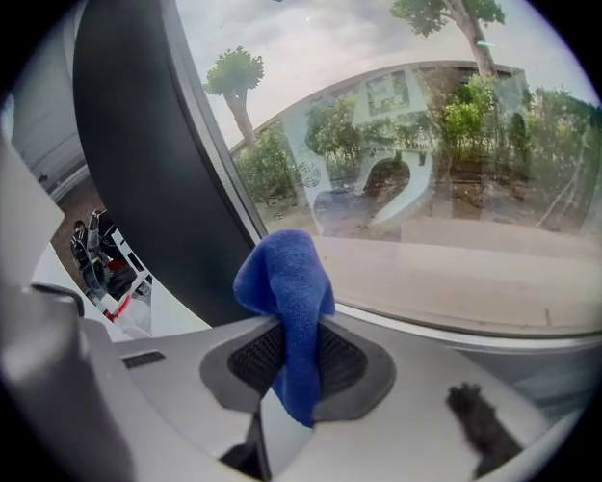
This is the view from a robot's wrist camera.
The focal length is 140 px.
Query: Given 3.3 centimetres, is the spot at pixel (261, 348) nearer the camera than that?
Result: no
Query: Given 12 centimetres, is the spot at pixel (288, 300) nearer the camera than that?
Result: yes
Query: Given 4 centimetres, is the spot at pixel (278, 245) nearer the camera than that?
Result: no
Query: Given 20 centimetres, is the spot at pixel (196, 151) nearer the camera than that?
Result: yes
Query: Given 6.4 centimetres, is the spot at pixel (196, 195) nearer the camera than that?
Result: no
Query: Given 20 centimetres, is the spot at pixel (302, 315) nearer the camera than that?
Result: yes
